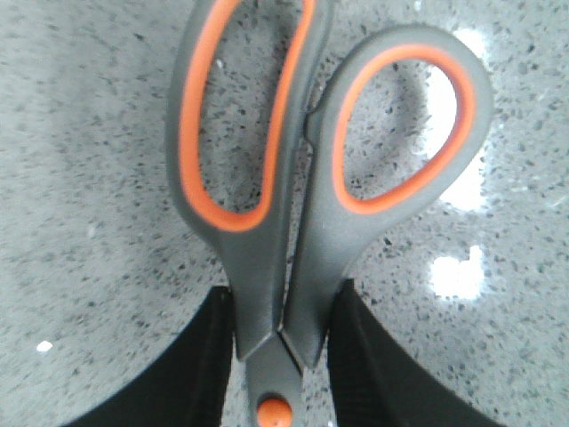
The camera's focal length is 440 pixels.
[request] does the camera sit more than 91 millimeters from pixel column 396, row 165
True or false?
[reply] true
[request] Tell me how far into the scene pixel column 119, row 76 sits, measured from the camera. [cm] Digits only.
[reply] 15.8
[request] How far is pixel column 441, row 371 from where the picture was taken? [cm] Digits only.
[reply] 16.2
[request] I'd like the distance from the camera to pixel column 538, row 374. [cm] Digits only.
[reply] 15.8
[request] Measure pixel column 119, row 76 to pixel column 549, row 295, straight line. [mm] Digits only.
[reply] 169
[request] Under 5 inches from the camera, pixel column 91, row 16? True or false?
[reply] false
